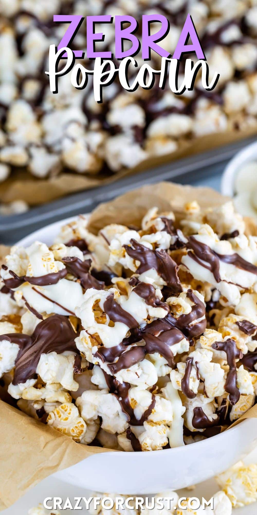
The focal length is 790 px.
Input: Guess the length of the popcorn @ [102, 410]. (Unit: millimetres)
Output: 29 mm
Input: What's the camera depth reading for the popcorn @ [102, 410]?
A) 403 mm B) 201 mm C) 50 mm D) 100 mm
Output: A)
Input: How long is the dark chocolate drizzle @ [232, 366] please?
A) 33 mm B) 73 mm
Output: A)
